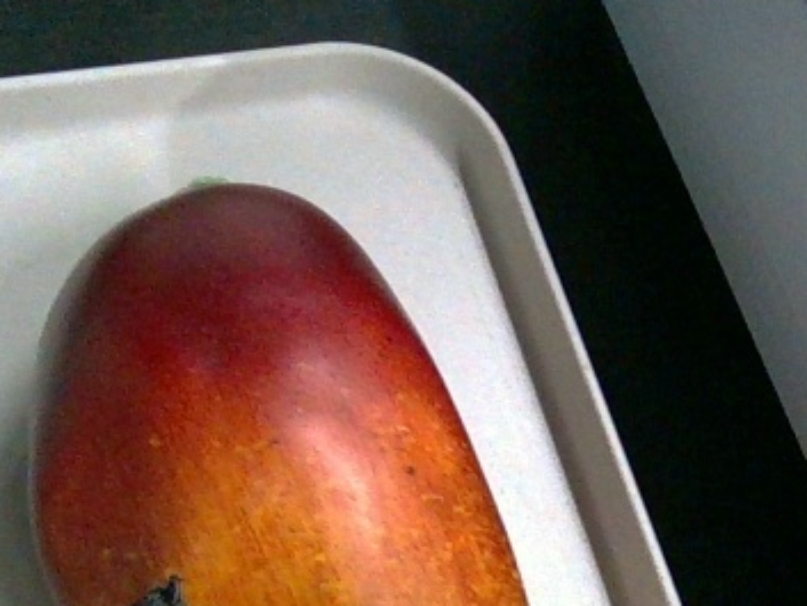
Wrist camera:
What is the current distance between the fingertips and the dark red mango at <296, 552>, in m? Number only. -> 0.031
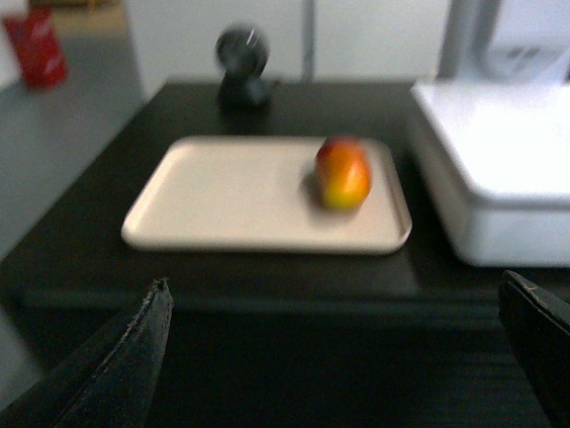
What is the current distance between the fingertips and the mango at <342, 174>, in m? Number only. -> 0.343
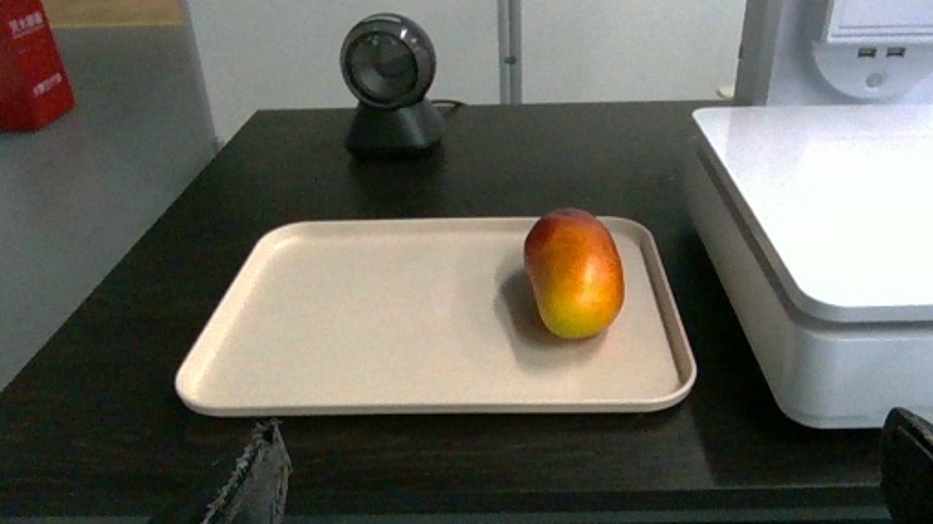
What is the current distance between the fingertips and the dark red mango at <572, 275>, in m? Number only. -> 0.343
